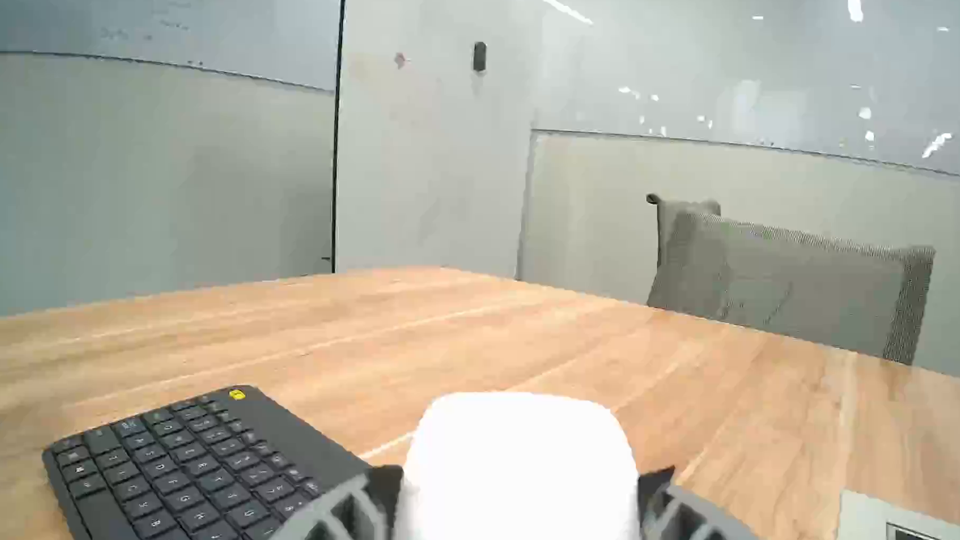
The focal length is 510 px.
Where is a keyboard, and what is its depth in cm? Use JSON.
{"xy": [169, 486], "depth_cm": 24.1}
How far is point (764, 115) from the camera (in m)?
2.285
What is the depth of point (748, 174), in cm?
237.5
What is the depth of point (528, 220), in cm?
311.7
